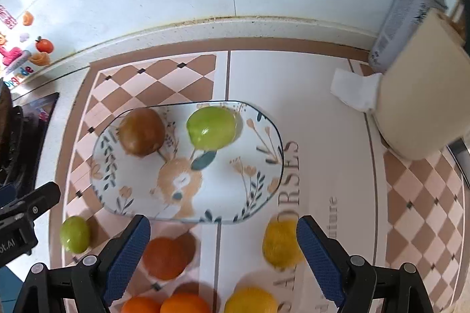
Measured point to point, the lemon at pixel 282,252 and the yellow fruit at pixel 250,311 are 7.3 centimetres apart.
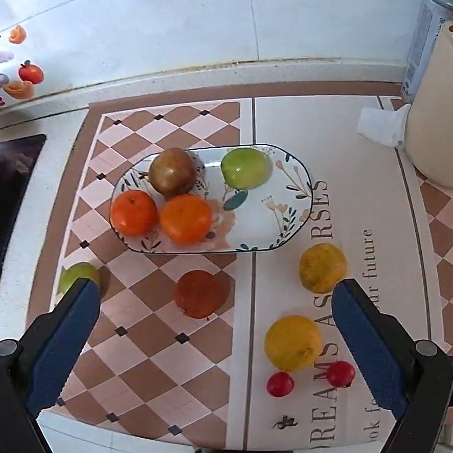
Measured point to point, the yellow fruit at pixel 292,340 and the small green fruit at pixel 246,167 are 21.6 centimetres apart.
